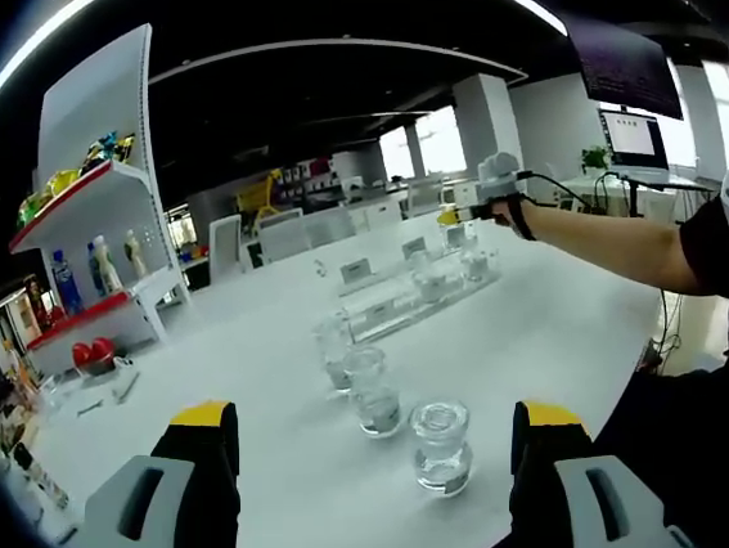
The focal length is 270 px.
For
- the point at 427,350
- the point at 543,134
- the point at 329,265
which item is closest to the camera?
the point at 427,350

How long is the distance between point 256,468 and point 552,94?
581.6cm

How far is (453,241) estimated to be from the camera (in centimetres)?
51.5

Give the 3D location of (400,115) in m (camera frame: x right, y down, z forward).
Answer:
(0.735, -3.348, 5.015)

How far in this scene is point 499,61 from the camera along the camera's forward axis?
9.723 ft

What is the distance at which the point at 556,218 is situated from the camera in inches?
13.56

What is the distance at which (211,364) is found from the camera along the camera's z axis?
442 millimetres

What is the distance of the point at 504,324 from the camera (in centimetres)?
36.2

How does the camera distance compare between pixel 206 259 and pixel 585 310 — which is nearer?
pixel 585 310

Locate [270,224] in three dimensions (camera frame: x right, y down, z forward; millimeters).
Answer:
(-820, -430, 2253)

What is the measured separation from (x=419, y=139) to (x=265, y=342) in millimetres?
5773

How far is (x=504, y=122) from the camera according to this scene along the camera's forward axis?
3614mm

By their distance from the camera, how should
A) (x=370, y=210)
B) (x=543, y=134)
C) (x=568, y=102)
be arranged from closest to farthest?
(x=370, y=210) → (x=568, y=102) → (x=543, y=134)

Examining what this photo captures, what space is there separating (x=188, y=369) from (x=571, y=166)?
5.555m

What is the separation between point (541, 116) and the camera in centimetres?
367.3

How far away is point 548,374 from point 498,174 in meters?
0.323

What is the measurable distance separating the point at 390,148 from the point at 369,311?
221.49 inches

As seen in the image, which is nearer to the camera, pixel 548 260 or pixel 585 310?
pixel 585 310

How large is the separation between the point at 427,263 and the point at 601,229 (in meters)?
0.307

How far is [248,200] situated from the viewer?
2.541 meters

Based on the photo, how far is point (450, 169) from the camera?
16.251ft

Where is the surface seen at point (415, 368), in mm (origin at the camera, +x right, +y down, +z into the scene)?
(66, 121, 331)

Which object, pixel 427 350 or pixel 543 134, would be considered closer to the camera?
pixel 427 350
